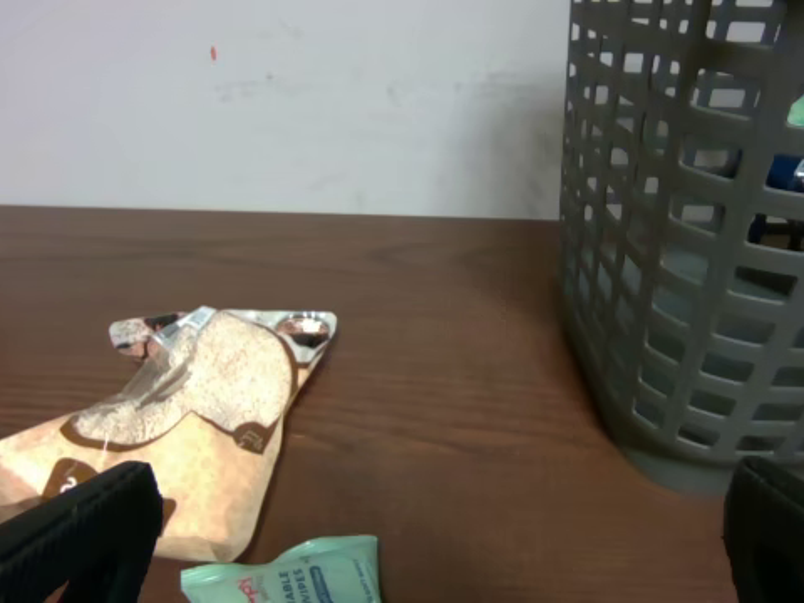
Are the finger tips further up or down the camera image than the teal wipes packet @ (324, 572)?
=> Up.
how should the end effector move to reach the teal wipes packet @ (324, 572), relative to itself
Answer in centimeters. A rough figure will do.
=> Left 4 centimeters, down 13 centimeters, forward 8 centimeters.
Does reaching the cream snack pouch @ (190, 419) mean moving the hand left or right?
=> Left.
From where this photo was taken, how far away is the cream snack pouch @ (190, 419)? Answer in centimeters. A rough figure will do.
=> 31 centimeters.
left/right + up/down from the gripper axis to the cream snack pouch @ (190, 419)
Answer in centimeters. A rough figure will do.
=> Left 13 centimeters, down 12 centimeters.
